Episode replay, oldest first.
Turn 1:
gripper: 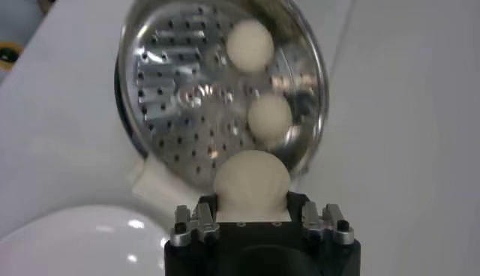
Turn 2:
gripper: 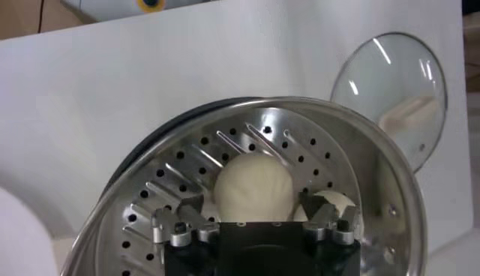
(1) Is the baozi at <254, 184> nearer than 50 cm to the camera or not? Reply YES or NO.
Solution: YES
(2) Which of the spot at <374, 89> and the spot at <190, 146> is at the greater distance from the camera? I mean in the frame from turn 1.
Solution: The spot at <374, 89>
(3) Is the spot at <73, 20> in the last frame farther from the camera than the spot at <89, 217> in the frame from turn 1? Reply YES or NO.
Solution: YES
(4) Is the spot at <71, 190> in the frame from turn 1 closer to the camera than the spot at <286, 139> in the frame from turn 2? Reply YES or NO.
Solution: NO
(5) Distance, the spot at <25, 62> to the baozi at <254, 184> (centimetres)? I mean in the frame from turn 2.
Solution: ~30.9 cm
